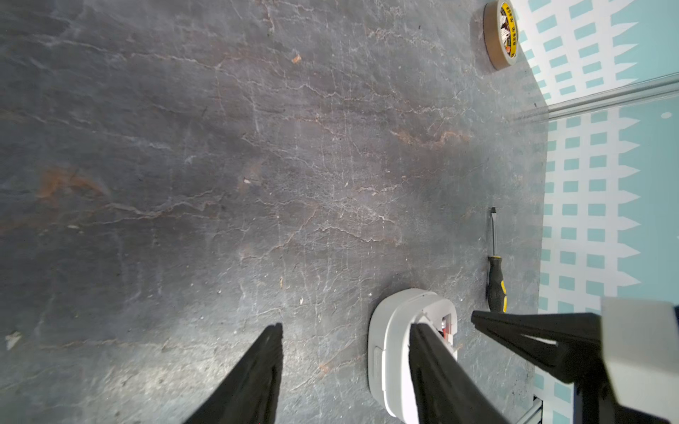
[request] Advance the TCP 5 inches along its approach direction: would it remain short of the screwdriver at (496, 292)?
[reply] yes
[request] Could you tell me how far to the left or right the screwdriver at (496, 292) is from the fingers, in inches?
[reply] right: 9.2 inches
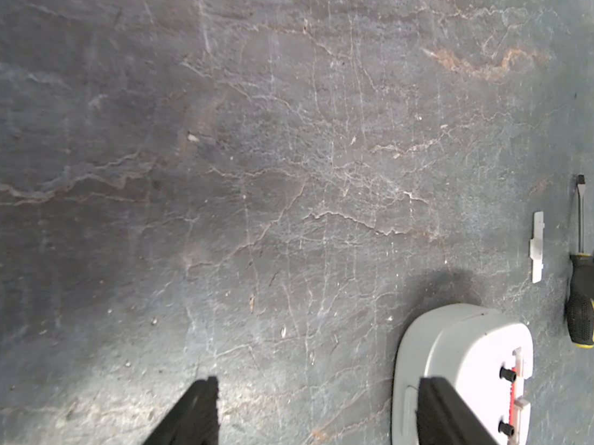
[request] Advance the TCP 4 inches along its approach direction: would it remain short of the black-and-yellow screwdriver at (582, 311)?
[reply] yes
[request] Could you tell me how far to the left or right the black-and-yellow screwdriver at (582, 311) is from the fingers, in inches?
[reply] right: 10.1 inches
